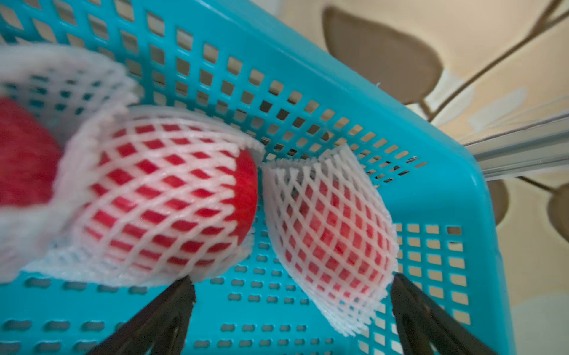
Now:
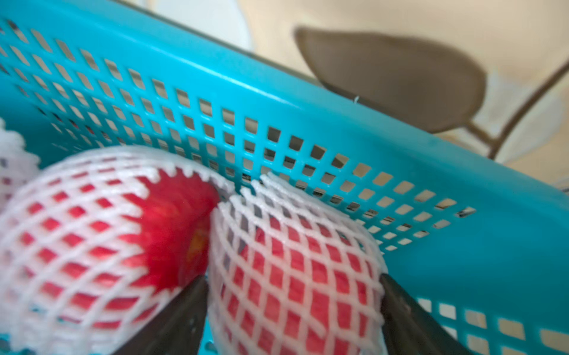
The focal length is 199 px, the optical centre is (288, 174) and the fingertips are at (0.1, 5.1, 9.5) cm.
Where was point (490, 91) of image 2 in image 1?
[441, 80]
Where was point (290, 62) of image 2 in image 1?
[311, 37]
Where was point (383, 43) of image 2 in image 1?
[390, 35]
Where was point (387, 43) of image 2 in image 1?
[392, 36]
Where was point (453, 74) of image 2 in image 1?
[424, 66]
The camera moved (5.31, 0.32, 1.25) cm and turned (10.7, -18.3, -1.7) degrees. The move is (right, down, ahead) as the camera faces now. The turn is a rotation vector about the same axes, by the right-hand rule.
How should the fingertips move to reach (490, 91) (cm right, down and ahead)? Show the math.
In image 1: (441, 80)
Lens distortion: small
Without the rotation = (441, 80) rotated by (-10.7, 18.3, 1.7) degrees = (562, 103)
Shift in x = 562 - 490 = 72 px
Pixels from centre = 562 - 288 = 274 px
Depth = (focal length * move right - pixels from centre * move ahead) / shift = (199 * 5.31 - 274 * 1.25) / 72 = (1056.69 - 342.5) / 72 = 714.19 / 72 = 9.9 cm
Right of the camera: about 10.0 cm
Down from the camera: about -3.9 cm
From the fingertips = (right, down, depth) - fingertips = (10.0, -3.9, 9.9) - (0.1, 5.1, 9.5) = (9.9, -9.0, 0.4) cm
Between the fingers? no
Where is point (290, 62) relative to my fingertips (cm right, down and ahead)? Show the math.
In image 1: (311, 37)
Lens distortion: small
Without the rotation = (311, 37) rotated by (-10.7, 18.3, 1.7) degrees = (378, 78)
Shift in x = 378 - 290 = 88 px
Pixels from centre = 378 - 288 = 90 px
Depth = (focal length * move right - pixels from centre * move ahead) / shift = (199 * 5.31 - 90 * 1.25) / 88 = (1056.69 - 112.5) / 88 = 944.19 / 88 = 10.7 cm
Right of the camera: about 0.1 cm
Down from the camera: about -5.5 cm
From the fingertips = (right, down, depth) - fingertips = (0.1, -5.5, 10.7) - (0.1, 5.1, 9.5) = (0.0, -10.6, 1.2) cm
Between the fingers? no
